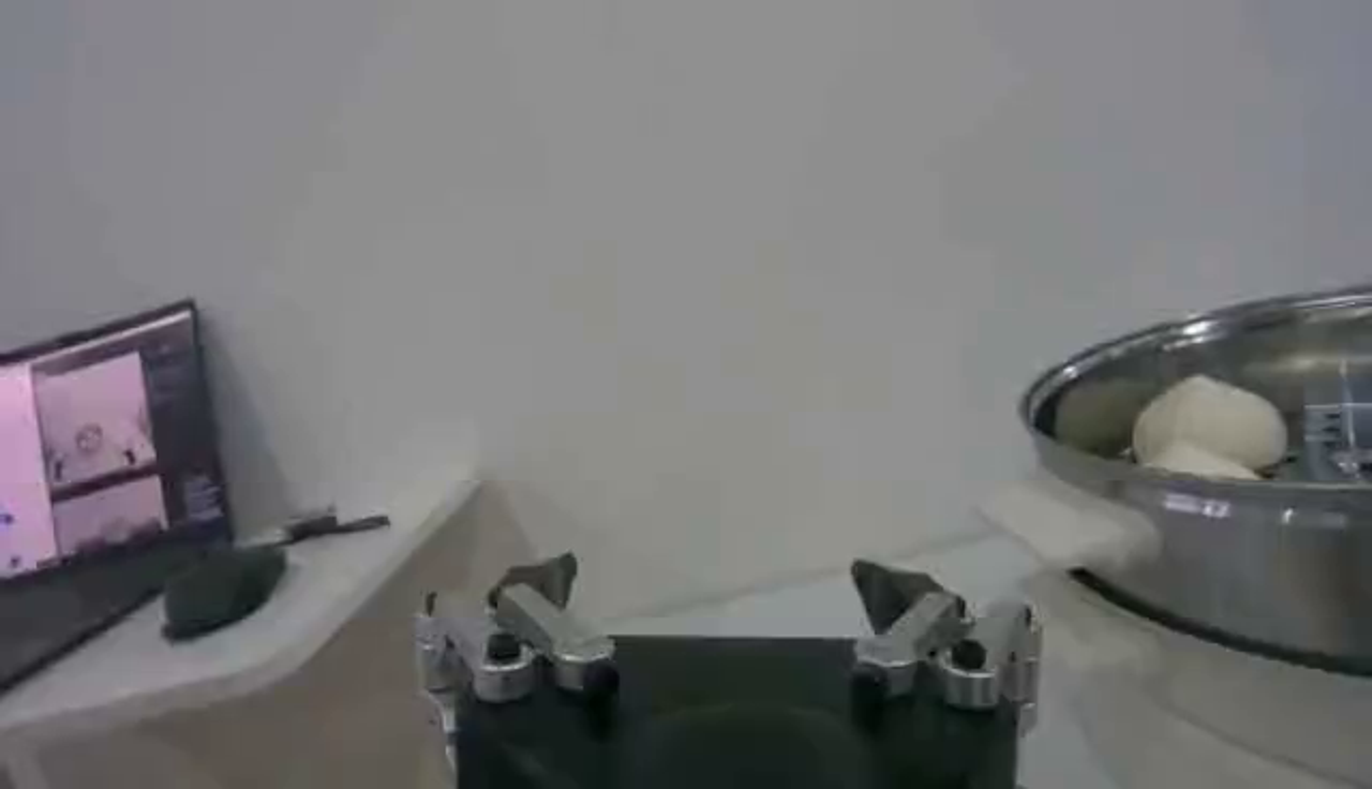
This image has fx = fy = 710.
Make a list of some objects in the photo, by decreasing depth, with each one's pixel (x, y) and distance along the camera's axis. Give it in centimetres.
- black laptop: [112, 483]; 72.3 cm
- black computer mouse: [221, 590]; 48.5 cm
- white steamed bun: [1212, 417]; 40.4 cm
- silver metal steamer pot: [1280, 567]; 25.9 cm

